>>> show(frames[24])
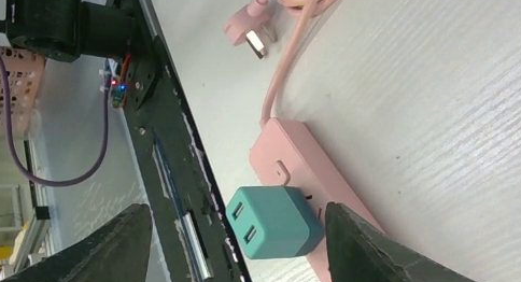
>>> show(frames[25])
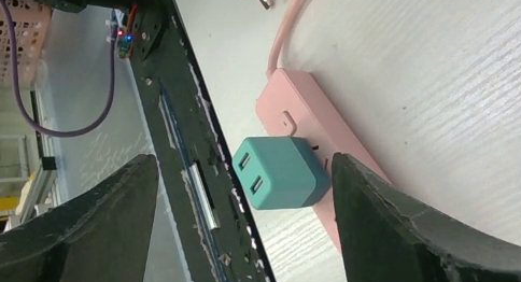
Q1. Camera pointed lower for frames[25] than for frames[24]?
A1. yes

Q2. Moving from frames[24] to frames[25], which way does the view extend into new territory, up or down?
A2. down

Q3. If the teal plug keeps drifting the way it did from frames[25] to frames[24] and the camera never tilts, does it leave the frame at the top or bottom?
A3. bottom

